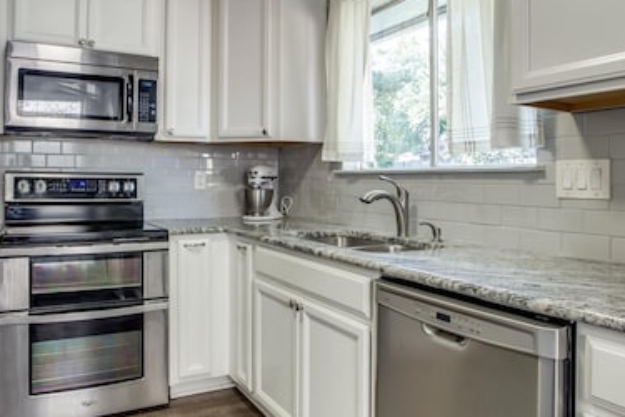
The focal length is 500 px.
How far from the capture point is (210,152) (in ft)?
10.5

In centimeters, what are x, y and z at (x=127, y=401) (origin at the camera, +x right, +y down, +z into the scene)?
(-90, 93, 243)

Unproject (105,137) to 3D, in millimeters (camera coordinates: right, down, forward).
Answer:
(-1116, -383, 2596)

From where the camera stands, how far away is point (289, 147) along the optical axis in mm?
3289

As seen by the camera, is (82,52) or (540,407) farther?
(82,52)

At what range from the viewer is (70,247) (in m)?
2.25

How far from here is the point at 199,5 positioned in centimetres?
281

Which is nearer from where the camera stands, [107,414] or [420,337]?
[420,337]

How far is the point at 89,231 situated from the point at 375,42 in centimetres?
180

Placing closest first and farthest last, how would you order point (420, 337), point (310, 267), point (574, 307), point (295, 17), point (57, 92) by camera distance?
point (574, 307)
point (420, 337)
point (310, 267)
point (57, 92)
point (295, 17)

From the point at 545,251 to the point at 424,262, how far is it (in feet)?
1.62

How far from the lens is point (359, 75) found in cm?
262

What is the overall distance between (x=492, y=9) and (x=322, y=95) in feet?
3.93

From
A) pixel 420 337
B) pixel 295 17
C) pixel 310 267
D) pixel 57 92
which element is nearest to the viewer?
pixel 420 337

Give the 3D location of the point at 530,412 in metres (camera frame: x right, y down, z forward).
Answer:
(0.46, 0.43, 1.15)

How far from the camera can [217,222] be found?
294cm

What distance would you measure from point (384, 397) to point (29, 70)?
2132 millimetres

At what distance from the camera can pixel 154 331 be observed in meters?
2.49

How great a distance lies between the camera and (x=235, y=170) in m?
3.29

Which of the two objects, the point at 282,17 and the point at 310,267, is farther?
the point at 282,17

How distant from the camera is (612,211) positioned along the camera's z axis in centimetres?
161

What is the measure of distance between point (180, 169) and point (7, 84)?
3.63 ft

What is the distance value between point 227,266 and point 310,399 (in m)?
0.96
